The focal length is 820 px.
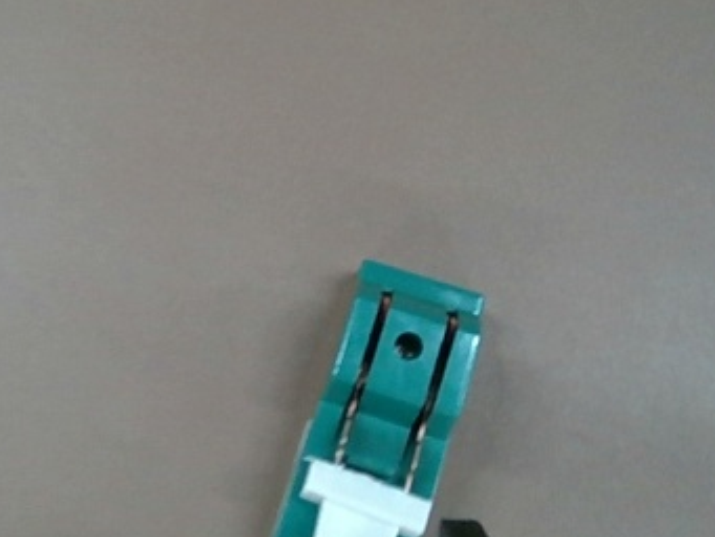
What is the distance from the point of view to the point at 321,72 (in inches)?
12.95

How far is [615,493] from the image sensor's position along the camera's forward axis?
0.299 metres

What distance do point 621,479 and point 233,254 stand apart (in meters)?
0.161

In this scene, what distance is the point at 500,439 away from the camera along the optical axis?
0.985ft

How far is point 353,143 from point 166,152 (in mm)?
74

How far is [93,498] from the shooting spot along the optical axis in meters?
0.285

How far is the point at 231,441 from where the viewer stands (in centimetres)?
29.4

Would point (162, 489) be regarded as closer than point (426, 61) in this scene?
Yes

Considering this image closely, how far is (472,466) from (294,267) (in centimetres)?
9.7

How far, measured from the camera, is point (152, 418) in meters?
0.293

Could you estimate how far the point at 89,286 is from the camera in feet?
0.993

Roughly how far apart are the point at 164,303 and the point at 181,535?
0.085 meters

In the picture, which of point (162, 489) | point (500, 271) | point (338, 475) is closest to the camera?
point (338, 475)

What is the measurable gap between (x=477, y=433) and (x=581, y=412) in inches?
1.51

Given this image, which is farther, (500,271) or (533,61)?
(533,61)

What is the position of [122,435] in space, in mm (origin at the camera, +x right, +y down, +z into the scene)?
(-86, 61, 291)

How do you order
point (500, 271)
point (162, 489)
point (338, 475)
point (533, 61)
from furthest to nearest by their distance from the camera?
point (533, 61)
point (500, 271)
point (162, 489)
point (338, 475)

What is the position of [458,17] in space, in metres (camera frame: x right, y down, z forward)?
(0.040, -0.102, 0.338)

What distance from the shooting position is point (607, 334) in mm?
312

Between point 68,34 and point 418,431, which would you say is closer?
point 418,431

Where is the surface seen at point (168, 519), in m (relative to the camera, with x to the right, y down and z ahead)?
(-0.068, 0.090, 0.286)

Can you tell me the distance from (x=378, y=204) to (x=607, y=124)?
0.095 meters

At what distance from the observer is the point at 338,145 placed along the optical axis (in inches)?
12.68
